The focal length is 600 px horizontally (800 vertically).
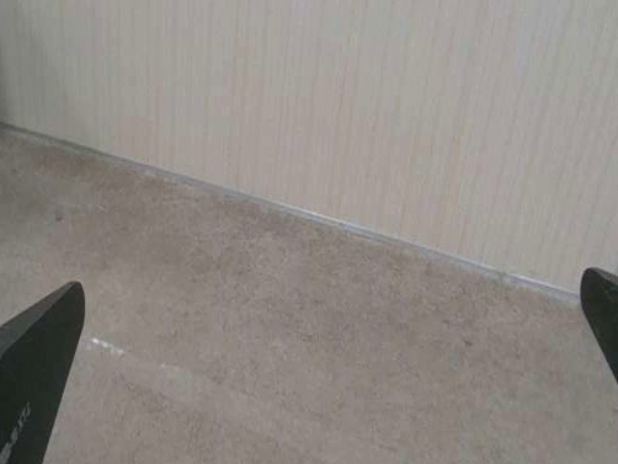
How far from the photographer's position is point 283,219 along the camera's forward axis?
3.641 feet

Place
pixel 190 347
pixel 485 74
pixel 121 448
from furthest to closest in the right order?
1. pixel 485 74
2. pixel 190 347
3. pixel 121 448

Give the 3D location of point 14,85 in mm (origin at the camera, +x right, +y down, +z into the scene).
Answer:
(-587, -218, 1182)

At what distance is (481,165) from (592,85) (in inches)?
7.37

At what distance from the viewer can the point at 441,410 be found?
80.0 cm

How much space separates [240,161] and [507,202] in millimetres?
479

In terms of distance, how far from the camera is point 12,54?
115.8cm

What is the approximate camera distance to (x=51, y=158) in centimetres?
113.5

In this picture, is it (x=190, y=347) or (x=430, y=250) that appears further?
(x=430, y=250)

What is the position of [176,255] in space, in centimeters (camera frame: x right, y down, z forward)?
(-21.6, 2.9, 96.9)

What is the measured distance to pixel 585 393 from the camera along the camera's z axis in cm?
87.3

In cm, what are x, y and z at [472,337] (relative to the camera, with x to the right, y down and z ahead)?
(25.0, 12.4, 93.6)

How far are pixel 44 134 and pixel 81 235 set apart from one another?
324mm

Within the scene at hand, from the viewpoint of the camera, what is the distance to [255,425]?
727 millimetres

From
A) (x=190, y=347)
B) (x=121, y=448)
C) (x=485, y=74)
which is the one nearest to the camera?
(x=121, y=448)

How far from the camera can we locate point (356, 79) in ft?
3.396

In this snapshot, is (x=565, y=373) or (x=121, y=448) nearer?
(x=121, y=448)

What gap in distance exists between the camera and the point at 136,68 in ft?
3.656

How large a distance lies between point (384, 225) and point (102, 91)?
1.855ft

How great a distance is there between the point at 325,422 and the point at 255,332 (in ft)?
0.543

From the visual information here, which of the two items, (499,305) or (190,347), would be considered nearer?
(190,347)

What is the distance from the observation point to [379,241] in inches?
43.47

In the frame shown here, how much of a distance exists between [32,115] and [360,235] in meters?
0.678
